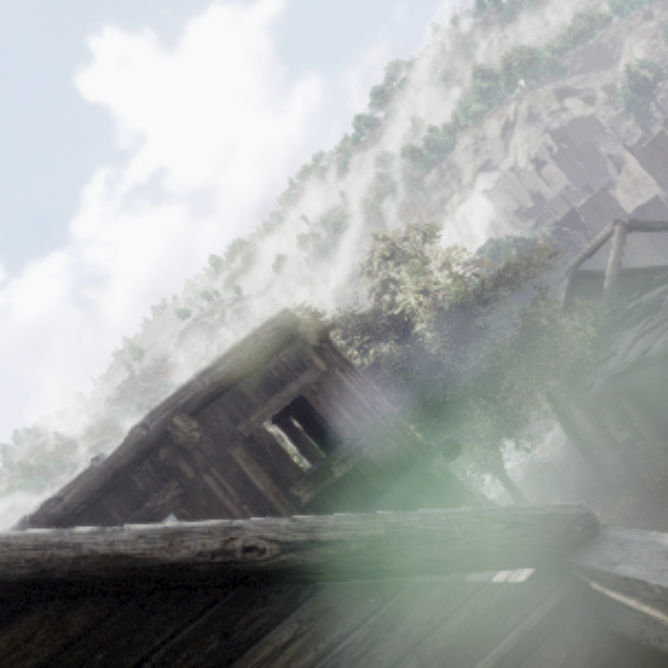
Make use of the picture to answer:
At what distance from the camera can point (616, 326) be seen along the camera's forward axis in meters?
27.9

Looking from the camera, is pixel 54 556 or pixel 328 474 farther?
pixel 328 474

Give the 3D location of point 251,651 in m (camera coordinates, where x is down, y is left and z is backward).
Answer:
(2.07, 0.54, -4.55)

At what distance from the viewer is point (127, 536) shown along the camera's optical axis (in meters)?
4.49

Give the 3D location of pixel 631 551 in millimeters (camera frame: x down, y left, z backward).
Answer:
(1404, -1907, -4512)

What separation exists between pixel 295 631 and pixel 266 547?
60 centimetres

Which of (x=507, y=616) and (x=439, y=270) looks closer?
(x=507, y=616)

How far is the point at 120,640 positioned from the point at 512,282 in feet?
70.4

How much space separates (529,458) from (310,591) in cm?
4913

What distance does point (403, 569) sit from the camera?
188 inches

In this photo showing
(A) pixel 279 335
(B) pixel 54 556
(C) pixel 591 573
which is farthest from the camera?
(A) pixel 279 335

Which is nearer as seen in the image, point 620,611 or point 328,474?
point 620,611

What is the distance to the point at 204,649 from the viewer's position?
4.51 meters

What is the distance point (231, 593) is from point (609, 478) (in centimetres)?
2761

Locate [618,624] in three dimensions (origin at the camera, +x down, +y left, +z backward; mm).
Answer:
(2013, -1959, -4838)

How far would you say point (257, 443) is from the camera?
962cm

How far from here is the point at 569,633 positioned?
16.5 feet

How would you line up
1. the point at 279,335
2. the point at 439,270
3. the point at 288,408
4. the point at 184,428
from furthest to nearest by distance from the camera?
the point at 439,270 > the point at 288,408 > the point at 279,335 > the point at 184,428

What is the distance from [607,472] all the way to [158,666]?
90.9 ft

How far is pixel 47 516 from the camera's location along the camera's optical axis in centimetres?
883

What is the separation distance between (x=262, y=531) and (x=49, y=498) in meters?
5.45

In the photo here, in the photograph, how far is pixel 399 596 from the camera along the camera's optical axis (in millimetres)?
4792

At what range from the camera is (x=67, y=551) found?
4367mm
